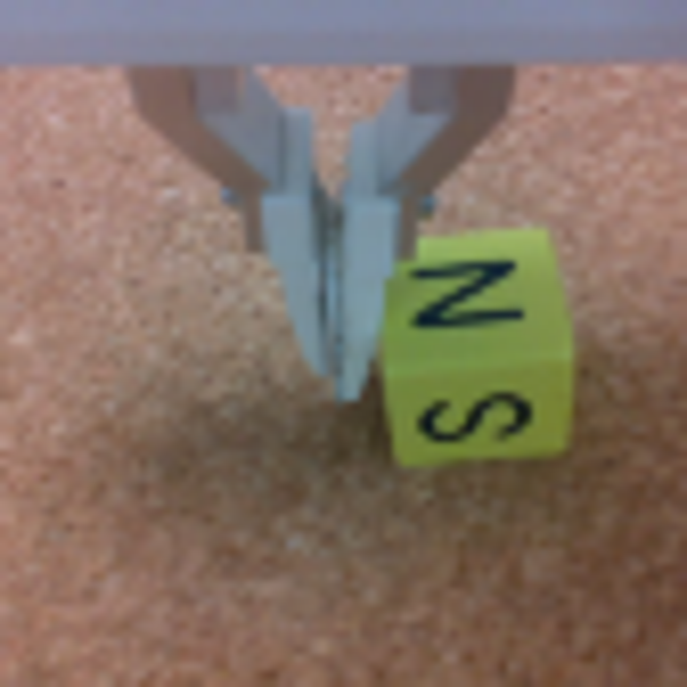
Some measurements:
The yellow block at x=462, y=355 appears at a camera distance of 157 millimetres.
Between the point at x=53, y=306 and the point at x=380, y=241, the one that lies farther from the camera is the point at x=53, y=306.
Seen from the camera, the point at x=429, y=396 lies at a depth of 164 millimetres.
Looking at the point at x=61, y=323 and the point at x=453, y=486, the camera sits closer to the point at x=453, y=486.
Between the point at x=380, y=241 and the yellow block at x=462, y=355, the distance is 29 millimetres.
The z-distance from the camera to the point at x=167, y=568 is 171 millimetres.
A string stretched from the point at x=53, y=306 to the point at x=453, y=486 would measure 114 millimetres.
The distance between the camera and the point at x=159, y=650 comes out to 160 millimetres.
